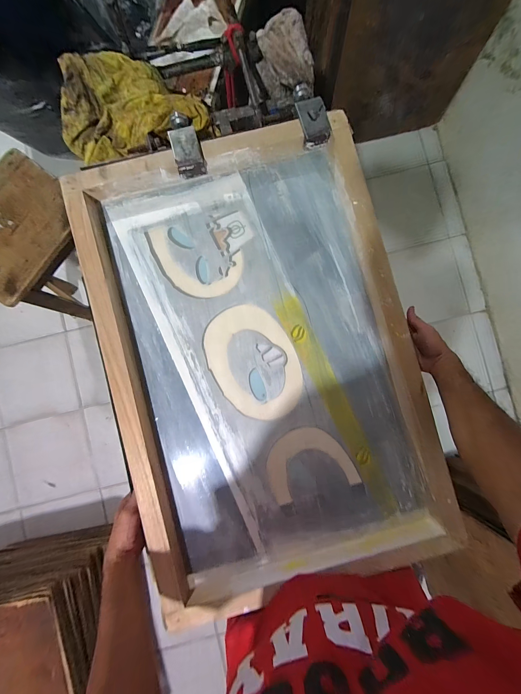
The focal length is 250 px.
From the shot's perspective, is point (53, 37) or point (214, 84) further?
point (53, 37)

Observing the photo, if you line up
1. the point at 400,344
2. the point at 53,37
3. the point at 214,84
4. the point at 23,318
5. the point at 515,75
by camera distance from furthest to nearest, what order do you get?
1. the point at 23,318
2. the point at 515,75
3. the point at 53,37
4. the point at 214,84
5. the point at 400,344

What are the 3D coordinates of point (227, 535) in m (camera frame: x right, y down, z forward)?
(-0.064, 0.369, 0.495)

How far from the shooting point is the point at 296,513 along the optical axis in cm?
50.4

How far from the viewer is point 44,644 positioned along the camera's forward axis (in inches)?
30.70

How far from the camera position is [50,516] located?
4.133 ft

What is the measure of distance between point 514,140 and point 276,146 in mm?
1198

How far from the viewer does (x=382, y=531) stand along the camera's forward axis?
498 millimetres

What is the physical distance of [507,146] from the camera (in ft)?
3.445

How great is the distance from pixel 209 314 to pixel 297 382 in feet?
0.741

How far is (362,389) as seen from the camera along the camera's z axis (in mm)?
519

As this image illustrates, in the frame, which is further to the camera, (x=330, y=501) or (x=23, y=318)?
(x=23, y=318)

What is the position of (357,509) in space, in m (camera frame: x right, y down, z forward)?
(0.194, 0.325, 0.504)

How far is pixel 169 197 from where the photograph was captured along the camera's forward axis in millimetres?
529

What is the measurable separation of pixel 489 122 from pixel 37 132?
1912 millimetres

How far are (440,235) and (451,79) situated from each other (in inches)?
25.11

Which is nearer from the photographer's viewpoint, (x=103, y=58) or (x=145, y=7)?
(x=103, y=58)

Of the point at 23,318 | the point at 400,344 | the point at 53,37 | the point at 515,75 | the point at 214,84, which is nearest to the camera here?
the point at 400,344

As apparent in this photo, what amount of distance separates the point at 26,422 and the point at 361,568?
1625 mm

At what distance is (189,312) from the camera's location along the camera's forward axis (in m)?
0.517

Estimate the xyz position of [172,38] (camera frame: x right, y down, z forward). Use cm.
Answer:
(-25.5, -90.0, 73.7)

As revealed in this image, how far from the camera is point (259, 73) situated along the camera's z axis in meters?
0.594

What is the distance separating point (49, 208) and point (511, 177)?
173.1cm
